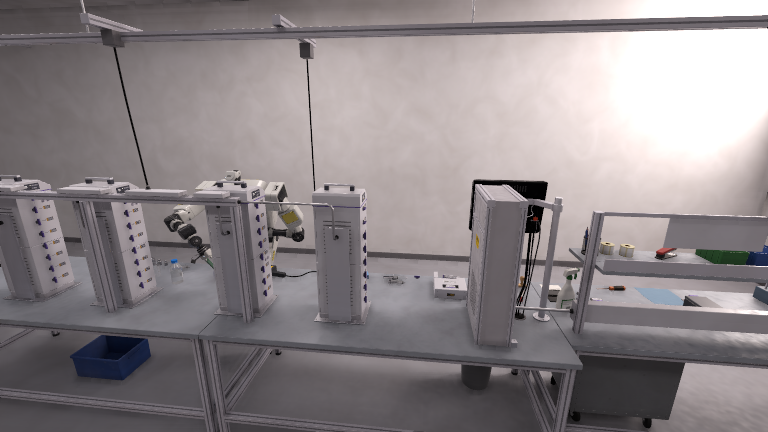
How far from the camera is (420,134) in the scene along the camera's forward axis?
166.75 inches

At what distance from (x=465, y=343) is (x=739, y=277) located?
1.297m

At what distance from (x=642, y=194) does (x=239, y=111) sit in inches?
201.98

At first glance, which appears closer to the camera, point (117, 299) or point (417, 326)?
point (417, 326)

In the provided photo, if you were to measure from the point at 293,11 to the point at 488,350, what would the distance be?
417.4 centimetres

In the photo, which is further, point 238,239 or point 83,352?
point 83,352

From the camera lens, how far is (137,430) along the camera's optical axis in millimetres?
2099

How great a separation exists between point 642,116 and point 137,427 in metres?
5.417

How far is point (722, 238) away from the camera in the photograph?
1.643 metres

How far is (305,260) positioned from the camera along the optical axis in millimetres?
4630

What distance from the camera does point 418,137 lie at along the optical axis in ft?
13.937

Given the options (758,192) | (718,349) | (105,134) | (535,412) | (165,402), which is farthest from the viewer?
(105,134)

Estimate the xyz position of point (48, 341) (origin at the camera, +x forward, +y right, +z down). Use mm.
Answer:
(2930, -2885, 1079)

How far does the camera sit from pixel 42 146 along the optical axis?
192.36 inches

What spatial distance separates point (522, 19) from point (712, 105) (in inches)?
91.35

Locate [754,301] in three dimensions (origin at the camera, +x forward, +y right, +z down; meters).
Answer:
(2.180, 2.370, 0.547)

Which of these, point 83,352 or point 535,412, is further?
point 83,352

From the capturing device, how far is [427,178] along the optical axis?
4.374 m

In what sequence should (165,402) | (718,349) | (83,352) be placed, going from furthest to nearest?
(83,352) → (165,402) → (718,349)

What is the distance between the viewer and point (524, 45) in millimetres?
3841

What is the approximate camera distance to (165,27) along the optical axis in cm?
424.1

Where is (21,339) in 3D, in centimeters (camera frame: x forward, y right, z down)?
(295.5, -314.3, 107.1)

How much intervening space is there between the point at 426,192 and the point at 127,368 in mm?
3418
